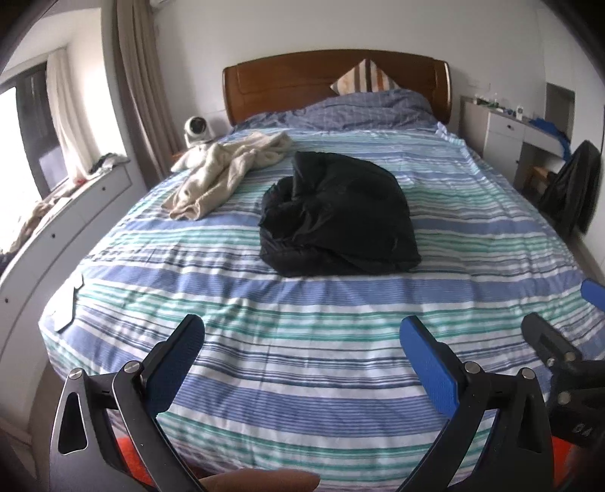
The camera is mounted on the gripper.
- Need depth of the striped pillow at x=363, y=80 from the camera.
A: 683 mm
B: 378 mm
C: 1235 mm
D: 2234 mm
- C
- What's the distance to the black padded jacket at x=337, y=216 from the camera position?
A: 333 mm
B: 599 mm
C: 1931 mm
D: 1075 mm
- A
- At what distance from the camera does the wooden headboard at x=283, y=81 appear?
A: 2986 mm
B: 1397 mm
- B
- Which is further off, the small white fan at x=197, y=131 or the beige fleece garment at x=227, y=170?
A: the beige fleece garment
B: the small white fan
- B
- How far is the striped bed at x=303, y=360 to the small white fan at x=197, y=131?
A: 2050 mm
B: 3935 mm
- A
